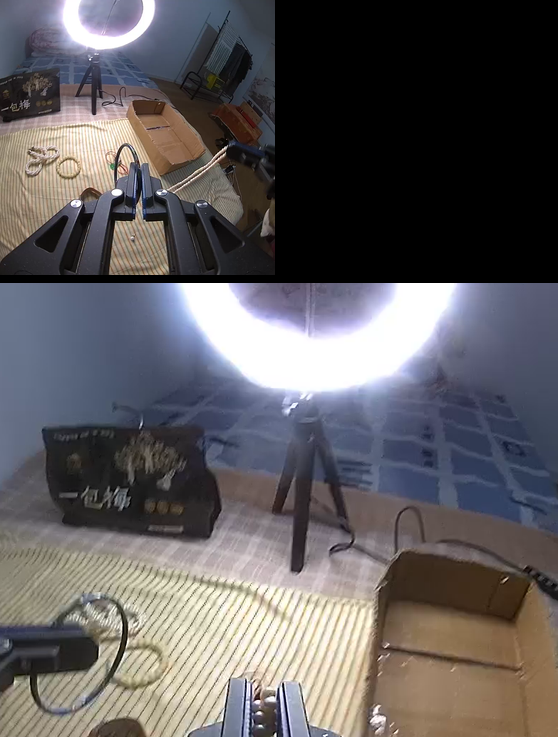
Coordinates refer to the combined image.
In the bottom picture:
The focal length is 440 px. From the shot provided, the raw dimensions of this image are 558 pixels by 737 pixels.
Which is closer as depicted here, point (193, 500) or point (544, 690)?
point (544, 690)

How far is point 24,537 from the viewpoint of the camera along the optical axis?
548 mm

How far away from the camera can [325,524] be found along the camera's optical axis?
1.979 feet

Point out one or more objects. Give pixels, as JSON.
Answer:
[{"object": "cream pearl necklace", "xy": [100, 619]}]

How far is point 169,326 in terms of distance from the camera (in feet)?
3.730

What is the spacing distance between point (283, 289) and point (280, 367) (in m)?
0.086

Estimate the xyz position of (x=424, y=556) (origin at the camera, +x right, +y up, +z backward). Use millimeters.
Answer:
(154, -46, -446)

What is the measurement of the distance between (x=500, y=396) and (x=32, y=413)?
146.8 centimetres

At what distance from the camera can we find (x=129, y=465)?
21.06 inches

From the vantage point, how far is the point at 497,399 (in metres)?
1.379

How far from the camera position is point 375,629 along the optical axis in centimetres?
35.2

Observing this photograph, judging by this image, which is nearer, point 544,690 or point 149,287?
point 544,690

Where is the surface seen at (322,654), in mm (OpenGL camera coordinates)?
(44, -137, -404)

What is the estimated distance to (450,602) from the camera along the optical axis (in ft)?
1.494

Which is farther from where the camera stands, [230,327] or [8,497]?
[8,497]

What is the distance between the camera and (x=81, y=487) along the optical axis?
21.84 inches

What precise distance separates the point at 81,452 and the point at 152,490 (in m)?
0.112

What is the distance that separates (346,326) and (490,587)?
31.2 centimetres
